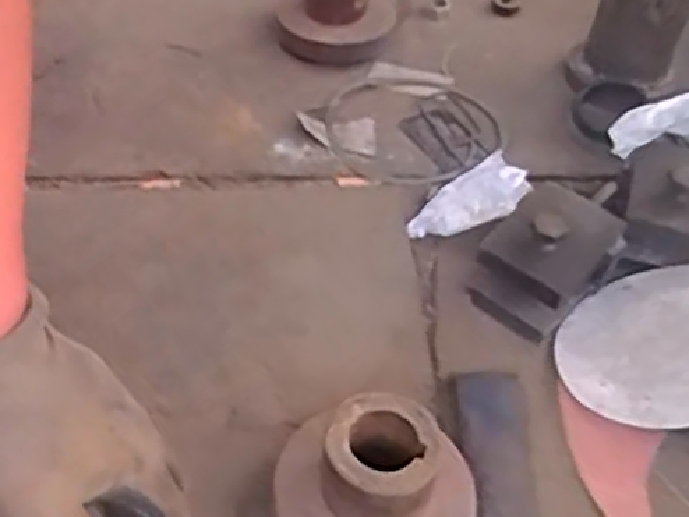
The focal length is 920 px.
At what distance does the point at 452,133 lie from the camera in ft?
2.71

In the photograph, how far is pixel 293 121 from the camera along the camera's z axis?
817mm

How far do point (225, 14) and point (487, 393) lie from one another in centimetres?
53.4

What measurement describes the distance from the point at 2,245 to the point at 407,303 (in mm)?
387

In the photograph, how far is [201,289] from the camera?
682mm

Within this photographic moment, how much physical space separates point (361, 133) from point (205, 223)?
17.6cm

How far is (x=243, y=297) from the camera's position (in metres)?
0.68

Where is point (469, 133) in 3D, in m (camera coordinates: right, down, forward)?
(0.109, -0.112, 0.825)

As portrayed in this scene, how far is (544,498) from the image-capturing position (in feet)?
1.93

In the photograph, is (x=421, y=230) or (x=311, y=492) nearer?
(x=311, y=492)

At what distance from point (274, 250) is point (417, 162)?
0.16m

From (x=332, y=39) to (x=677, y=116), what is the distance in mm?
333

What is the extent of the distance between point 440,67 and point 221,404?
1.413 feet

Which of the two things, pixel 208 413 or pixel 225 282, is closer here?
pixel 208 413

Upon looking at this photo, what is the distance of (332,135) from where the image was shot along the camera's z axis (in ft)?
2.67

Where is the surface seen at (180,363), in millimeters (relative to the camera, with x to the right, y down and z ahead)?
(-116, 74, 644)

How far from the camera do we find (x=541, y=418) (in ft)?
2.05

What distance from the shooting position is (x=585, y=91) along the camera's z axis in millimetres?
841

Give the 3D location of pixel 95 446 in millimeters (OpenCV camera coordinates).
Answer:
(-102, 77, 370)

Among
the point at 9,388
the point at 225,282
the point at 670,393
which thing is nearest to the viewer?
the point at 9,388

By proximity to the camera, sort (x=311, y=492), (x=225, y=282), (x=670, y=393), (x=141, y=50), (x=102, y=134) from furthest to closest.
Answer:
(x=141, y=50) > (x=102, y=134) > (x=225, y=282) > (x=670, y=393) > (x=311, y=492)

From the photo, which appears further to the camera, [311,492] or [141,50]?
[141,50]

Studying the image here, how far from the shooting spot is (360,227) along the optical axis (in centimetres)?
74.6
